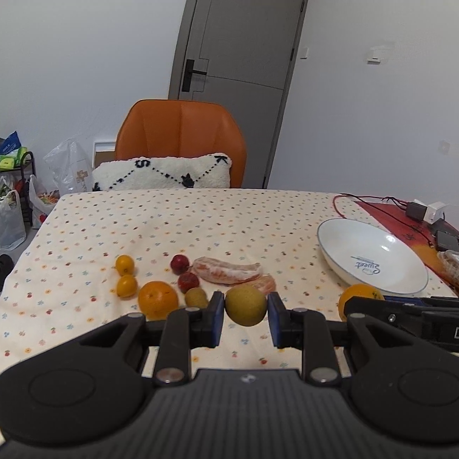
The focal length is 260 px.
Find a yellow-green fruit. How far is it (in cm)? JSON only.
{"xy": [245, 303], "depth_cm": 13.6}
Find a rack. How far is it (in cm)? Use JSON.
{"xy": [28, 219], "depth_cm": 137.0}
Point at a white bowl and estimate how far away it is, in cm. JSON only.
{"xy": [363, 254], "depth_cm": 43.7}
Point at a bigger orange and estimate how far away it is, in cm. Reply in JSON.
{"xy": [157, 298], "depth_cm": 24.1}
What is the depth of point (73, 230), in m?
0.350
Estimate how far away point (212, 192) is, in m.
0.560
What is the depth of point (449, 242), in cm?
56.6
